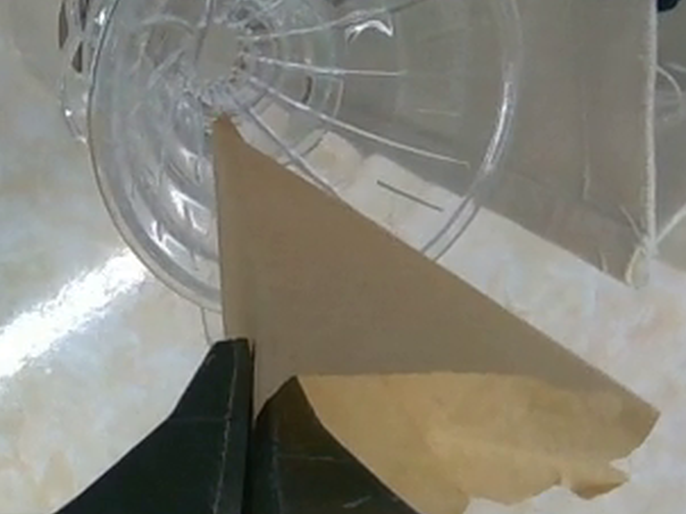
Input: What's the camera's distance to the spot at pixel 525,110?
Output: Roughly 21.9 cm.
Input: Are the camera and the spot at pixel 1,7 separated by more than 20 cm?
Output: yes
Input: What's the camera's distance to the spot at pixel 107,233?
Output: That's 40.8 cm.
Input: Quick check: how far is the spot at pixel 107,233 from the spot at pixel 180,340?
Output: Somewhere around 7.1 cm.
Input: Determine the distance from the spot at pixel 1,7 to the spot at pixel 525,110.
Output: Best guess: 23.7 cm.
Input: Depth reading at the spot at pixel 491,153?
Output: Looks like 22.7 cm.
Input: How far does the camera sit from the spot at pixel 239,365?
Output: Close to 13.2 cm.
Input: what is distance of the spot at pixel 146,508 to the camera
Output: Looks like 8.1 cm.
